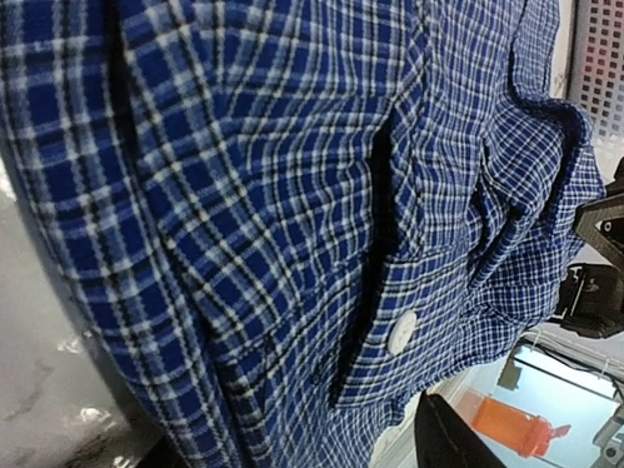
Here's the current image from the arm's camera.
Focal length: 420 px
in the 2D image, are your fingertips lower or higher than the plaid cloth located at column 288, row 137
lower
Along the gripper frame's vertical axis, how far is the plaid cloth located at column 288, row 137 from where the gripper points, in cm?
up by 6.5 cm
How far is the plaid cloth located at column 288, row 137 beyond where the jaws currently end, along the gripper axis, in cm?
around 1.1 cm
